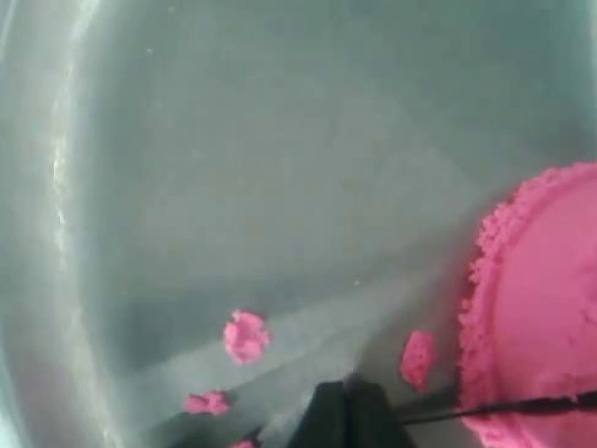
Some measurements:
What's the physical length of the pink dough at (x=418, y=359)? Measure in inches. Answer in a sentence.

It's about 0.4 inches long.

